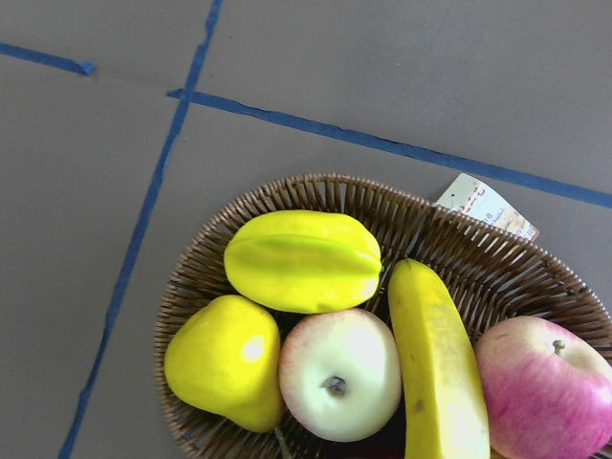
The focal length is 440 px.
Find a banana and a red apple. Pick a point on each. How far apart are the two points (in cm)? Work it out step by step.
Banana: pixel (447, 421), depth ≈ 22.6 cm
Red apple: pixel (338, 362), depth ≈ 25.4 cm
Difference in the image plane ≈ 5.7 cm
Depth difference = 25.4 - 22.6 = 2.8 cm
Straight-line distance = sqrt(difference in the image plane^2 + depth difference^2) = sqrt(5.7^2 + 2.8^2) = 6.4 cm
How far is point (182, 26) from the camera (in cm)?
37.6
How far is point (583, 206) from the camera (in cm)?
32.5
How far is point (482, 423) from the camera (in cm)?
23.2
